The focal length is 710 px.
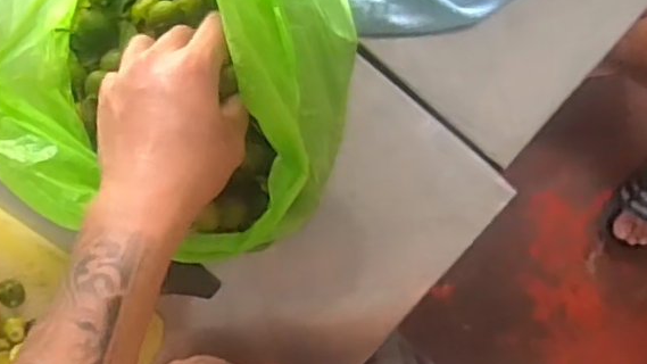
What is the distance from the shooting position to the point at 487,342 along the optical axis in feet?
4.494

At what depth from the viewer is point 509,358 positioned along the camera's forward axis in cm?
137.5

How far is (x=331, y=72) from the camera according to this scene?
0.488m

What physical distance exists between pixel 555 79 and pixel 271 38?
0.762ft

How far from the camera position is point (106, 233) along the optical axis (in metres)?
0.362

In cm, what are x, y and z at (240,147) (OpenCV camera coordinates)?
(-5.2, -2.1, 43.2)

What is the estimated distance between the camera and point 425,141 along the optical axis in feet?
1.767

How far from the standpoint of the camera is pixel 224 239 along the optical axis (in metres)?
0.460

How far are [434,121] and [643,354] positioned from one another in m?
1.048

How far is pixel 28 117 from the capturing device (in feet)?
1.472

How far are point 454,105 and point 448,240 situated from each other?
0.332 ft

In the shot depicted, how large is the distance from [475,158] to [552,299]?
3.021ft

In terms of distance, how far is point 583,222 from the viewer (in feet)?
4.508

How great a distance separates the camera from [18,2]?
1.531ft

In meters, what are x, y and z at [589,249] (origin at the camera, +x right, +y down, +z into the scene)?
(0.468, 0.123, 1.373)

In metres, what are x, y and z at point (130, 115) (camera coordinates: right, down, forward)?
(-0.110, -0.038, 0.394)
